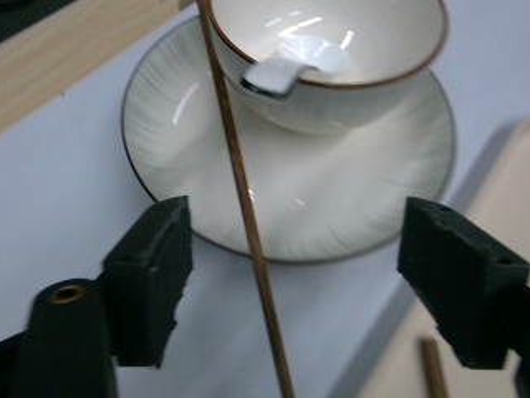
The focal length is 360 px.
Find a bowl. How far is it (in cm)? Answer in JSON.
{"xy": [385, 35], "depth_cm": 20.2}
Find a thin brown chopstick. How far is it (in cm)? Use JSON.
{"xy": [270, 302], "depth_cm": 17.9}
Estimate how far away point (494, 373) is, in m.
0.169
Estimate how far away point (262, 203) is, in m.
0.200
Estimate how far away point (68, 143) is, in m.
0.216
